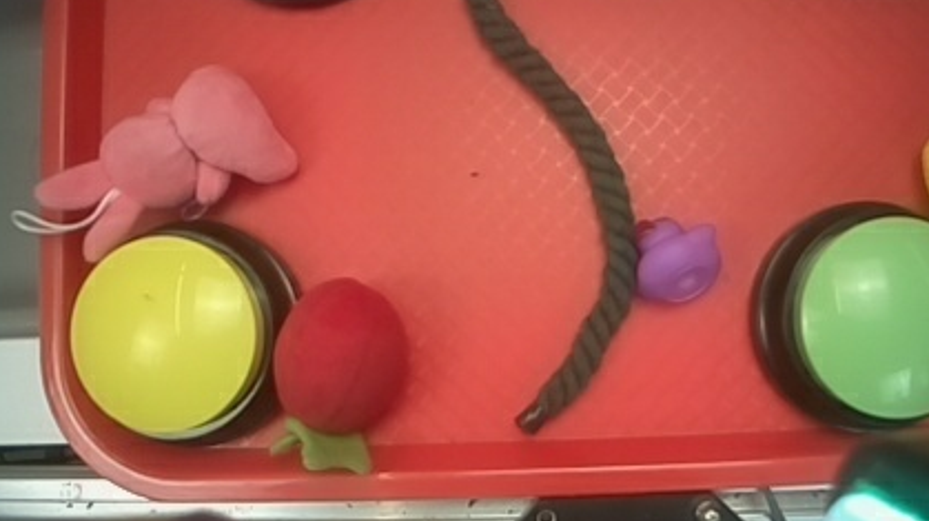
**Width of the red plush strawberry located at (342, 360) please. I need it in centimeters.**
approx. 4 cm

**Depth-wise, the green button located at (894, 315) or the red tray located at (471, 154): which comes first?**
the green button

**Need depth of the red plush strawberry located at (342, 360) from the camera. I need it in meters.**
approx. 0.24 m

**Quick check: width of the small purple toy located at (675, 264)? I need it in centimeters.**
approx. 3 cm

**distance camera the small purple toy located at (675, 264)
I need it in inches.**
approx. 10 in

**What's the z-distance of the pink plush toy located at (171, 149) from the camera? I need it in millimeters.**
approx. 250 mm

